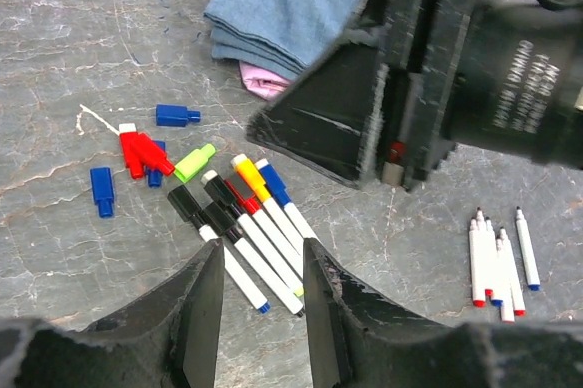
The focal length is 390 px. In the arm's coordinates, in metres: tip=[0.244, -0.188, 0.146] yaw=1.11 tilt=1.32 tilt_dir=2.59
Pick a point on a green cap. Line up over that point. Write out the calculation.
Green cap: at (193, 163)
Spot straight below the gripper: (194, 301)
Error right in the image ≈ -0.010 m
Error up in the image ≈ 0.095 m
Image right, in the arm's axes = (cos(yaw), sin(yaw)) = (cos(1.11), sin(1.11)) = (0.445, 0.896)
Image up, in the arm's axes = (-sin(yaw), cos(yaw)) = (-0.896, 0.445)
Move = error right * image right + error up * image up = -0.010 * (0.445, 0.896) + 0.095 * (-0.896, 0.445) = (-0.090, 0.033) m
Goal = tip + move = (0.244, -0.188) + (-0.090, 0.033) = (0.154, -0.155) m
Distance to move = sqrt((-0.090)^2 + 0.033^2) = 0.096 m
Lined up already (within 0.02 m)? 0.096 >= 0.02, so no
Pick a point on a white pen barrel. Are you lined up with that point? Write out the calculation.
White pen barrel: at (277, 287)
Spot straight below the gripper: (194, 301)
Error right in the image ≈ 0.057 m
Error up in the image ≈ 0.011 m
Image right, in the arm's axes = (cos(yaw), sin(yaw)) = (cos(1.11), sin(1.11)) = (0.445, 0.896)
Image up, in the arm's axes = (-sin(yaw), cos(yaw)) = (-0.896, 0.445)
Move = error right * image right + error up * image up = 0.057 * (0.445, 0.896) + 0.011 * (-0.896, 0.445) = (0.016, 0.056) m
Goal = tip + move = (0.244, -0.188) + (0.016, 0.056) = (0.260, -0.132) m
Distance to move = sqrt(0.016^2 + 0.056^2) = 0.058 m
Lined up (within 0.02 m)? 0.058 >= 0.02, so no
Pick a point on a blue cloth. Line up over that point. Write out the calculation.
Blue cloth: at (277, 12)
Spot straight below the gripper: (194, 301)
Error right in the image ≈ 0.045 m
Error up in the image ≈ 0.239 m
Image right, in the arm's axes = (cos(yaw), sin(yaw)) = (cos(1.11), sin(1.11)) = (0.445, 0.896)
Image up, in the arm's axes = (-sin(yaw), cos(yaw)) = (-0.896, 0.445)
Move = error right * image right + error up * image up = 0.045 * (0.445, 0.896) + 0.239 * (-0.896, 0.445) = (-0.194, 0.147) m
Goal = tip + move = (0.244, -0.188) + (-0.194, 0.147) = (0.050, -0.041) m
Distance to move = sqrt((-0.194)^2 + 0.147^2) = 0.243 m
Lined up already (within 0.02 m)? 0.243 >= 0.02, so no
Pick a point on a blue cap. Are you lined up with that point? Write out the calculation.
Blue cap: at (99, 175)
Spot straight below the gripper: (194, 301)
Error right in the image ≈ -0.071 m
Error up in the image ≈ 0.076 m
Image right, in the arm's axes = (cos(yaw), sin(yaw)) = (cos(1.11), sin(1.11)) = (0.445, 0.896)
Image up, in the arm's axes = (-sin(yaw), cos(yaw)) = (-0.896, 0.445)
Move = error right * image right + error up * image up = -0.071 * (0.445, 0.896) + 0.076 * (-0.896, 0.445) = (-0.100, -0.030) m
Goal = tip + move = (0.244, -0.188) + (-0.100, -0.030) = (0.144, -0.218) m
Distance to move = sqrt((-0.100)^2 + (-0.030)^2) = 0.104 m
Lined up (within 0.02 m)? 0.104 >= 0.02, so no
